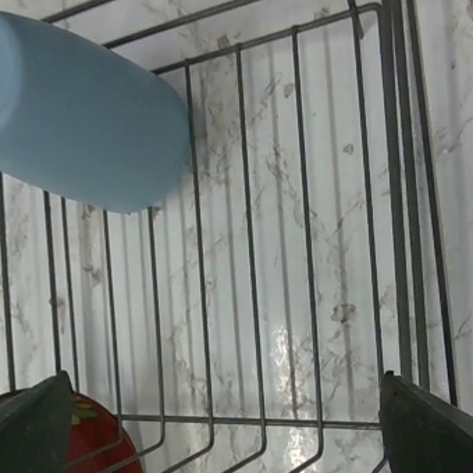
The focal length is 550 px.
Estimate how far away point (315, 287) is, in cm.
28.3
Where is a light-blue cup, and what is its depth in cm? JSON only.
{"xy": [36, 100], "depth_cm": 20.4}
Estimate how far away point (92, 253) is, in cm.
34.6
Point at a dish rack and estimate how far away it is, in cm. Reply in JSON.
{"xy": [278, 226], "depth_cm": 29.1}
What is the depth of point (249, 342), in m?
0.30
